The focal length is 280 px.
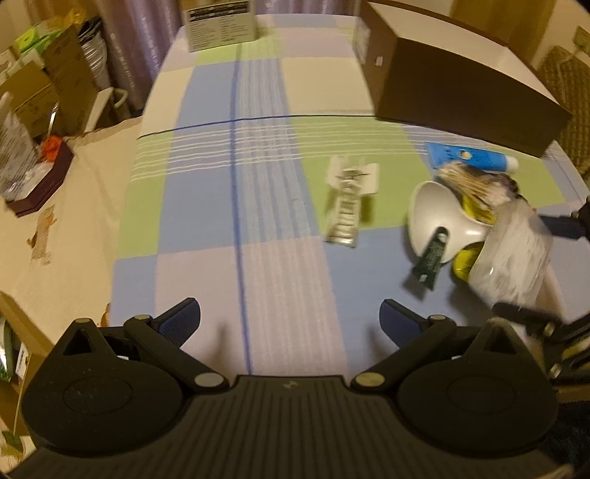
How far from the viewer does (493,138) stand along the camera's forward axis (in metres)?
0.313

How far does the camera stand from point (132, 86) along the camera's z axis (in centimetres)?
127.2

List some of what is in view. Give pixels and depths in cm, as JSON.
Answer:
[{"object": "dark green tube", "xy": [429, 259], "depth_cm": 20.0}, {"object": "white card pack", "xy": [350, 191], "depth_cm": 21.2}, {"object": "blue tube", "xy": [472, 156], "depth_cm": 27.9}, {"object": "white bowl", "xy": [438, 217], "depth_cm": 22.5}, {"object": "printed carton", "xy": [221, 24], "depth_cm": 37.7}]

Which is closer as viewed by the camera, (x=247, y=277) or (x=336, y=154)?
(x=247, y=277)

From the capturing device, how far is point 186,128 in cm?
30.6

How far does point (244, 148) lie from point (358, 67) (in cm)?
26.8

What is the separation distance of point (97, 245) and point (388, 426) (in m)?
0.655

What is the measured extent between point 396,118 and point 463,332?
31.4 cm

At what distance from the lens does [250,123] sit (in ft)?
1.013

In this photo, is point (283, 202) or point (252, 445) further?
point (283, 202)

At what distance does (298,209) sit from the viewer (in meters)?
0.251

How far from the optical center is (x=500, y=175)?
24.5 cm

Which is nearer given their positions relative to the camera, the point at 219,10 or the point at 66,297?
the point at 219,10

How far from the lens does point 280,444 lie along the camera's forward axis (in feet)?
0.137

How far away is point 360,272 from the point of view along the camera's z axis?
0.726 ft

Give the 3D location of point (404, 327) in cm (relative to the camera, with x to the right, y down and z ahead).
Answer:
(4.8, 3.9, 10.4)

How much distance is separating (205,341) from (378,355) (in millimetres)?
131

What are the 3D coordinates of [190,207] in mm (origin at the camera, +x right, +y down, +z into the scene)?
(-94, -26, 248)
